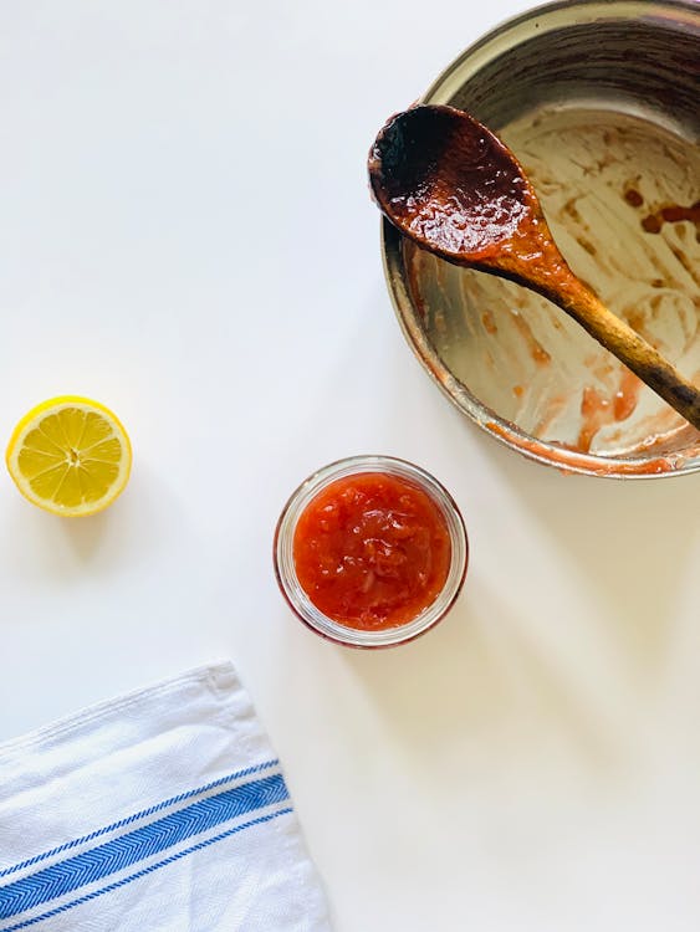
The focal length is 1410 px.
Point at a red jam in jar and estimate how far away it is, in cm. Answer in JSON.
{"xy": [372, 551], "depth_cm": 58.8}
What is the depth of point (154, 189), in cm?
61.4
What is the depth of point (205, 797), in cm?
61.0
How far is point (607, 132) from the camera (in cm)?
62.4
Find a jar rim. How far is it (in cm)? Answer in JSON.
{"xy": [290, 568], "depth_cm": 59.5}
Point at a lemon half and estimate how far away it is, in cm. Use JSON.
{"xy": [70, 456], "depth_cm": 59.6}
